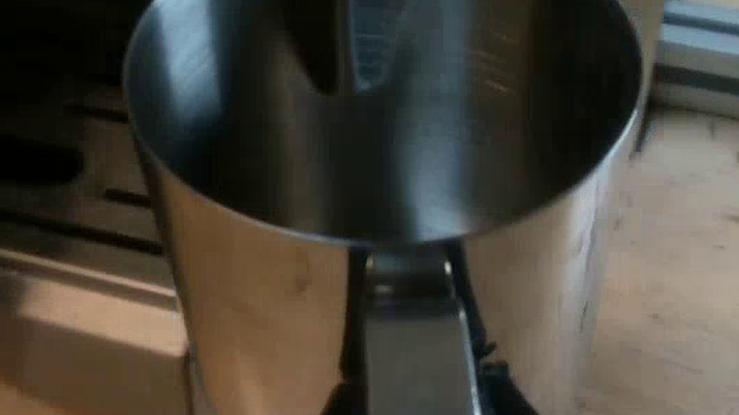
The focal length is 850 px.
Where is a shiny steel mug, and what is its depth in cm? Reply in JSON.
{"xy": [385, 106], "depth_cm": 19.2}
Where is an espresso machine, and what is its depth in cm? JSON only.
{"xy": [59, 248], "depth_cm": 24.5}
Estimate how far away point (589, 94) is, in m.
0.168
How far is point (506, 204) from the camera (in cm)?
19.6
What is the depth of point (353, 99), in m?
0.190
